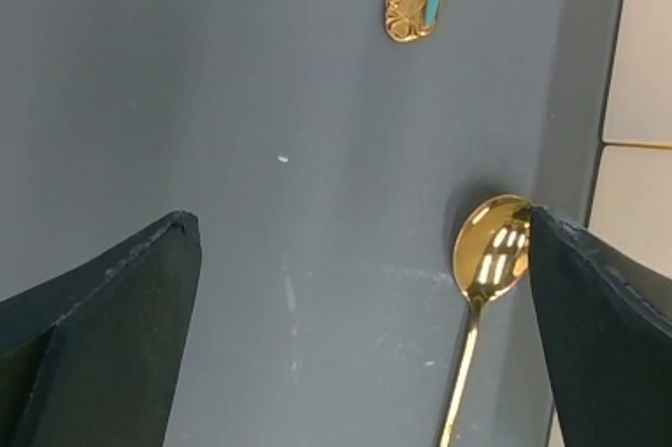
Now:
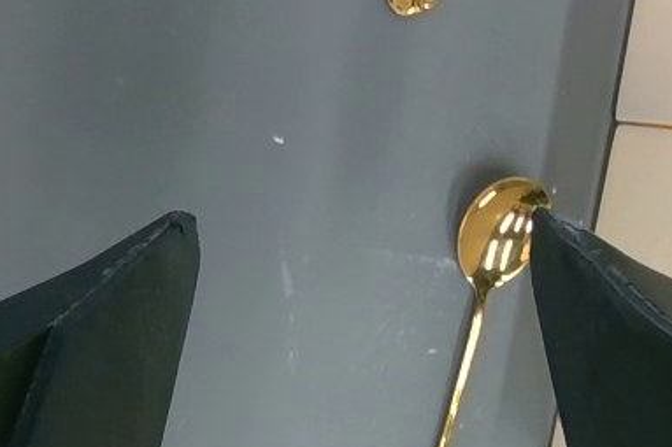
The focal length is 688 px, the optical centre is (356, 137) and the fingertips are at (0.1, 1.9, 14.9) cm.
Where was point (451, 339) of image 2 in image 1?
[447, 352]
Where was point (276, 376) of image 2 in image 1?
[279, 387]
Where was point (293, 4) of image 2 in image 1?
[297, 31]
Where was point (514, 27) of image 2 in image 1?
[506, 53]
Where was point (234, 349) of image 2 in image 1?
[238, 360]
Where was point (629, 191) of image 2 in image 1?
[614, 210]
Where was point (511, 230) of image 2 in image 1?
[504, 245]
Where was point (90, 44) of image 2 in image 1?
[103, 65]
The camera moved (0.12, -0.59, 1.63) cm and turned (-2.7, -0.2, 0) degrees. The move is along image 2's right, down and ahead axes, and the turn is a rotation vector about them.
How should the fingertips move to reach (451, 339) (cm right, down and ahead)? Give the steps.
In image 1: (447, 352)
Lens distortion: small
Corrected for the turn = (447, 352) rotated by (2.7, 0.2, 0) degrees = (448, 317)
Disparity in y = 317 - 339 = -22 px
Pixels from centre = 317 - 137 = 180 px
Depth = (focal length · move down - pixels from centre · move ahead) / disparity = (688 · (-0.59) - 180 · 1.63) / (-22) = (-405.92 - 293.4) / (-22) = -699.32 / (-22) = 31.8 cm
Right of the camera = (x - centre x) · depth / focal length = (451 - 356) · 31.8 / 688 = 4.4 cm
Down from the camera = (y - centre y) · depth / focal length = (339 - 137) · 31.8 / 688 = 9.3 cm
Offset = (right, down, depth) - fingertips = (4.4, 9.3, 31.8) - (0.1, 1.9, 14.9) = (4.3, 7.4, 16.9) cm
Would the fingertips close on that exact spot? no
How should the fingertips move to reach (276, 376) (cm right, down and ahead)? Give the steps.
In image 1: (279, 387)
Lens distortion: small
Corrected for the turn = (279, 387) rotated by (2.7, 0.2, 0) degrees = (283, 351)
Disparity in y = 351 - 376 = -25 px
Pixels from centre = 351 - 137 = 214 px
Depth = (focal length · move down - pixels from centre · move ahead) / disparity = (688 · (-0.59) - 214 · 1.63) / (-25) = (-405.92 - 348.82) / (-25) = -754.74 / (-25) = 30.2 cm
Right of the camera = (x - centre x) · depth / focal length = (276 - 356) · 30.2 / 688 = -3.5 cm
Down from the camera = (y - centre y) · depth / focal length = (376 - 137) · 30.2 / 688 = 10.5 cm
Offset = (right, down, depth) - fingertips = (-3.5, 10.5, 30.2) - (0.1, 1.9, 14.9) = (-3.6, 8.6, 15.3) cm
Would the fingertips close on that exact spot? no
